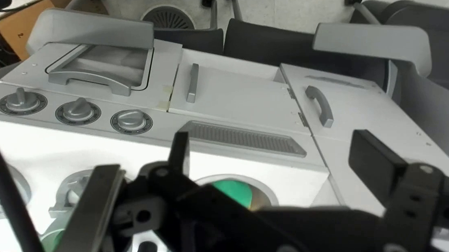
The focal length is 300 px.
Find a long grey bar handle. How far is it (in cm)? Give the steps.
Location: (119, 85)
Endpoints: (49, 72), (130, 87)
Apparent size = sqrt((130 - 49)^2 + (87 - 72)^2) = 82 px
True size: about 12.1 cm
Depth = focal length * true size / apparent size = 300 * 12.1 / 82 = 44.3 cm
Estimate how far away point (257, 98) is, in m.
0.57
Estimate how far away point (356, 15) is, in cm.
112.0
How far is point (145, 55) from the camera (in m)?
0.62
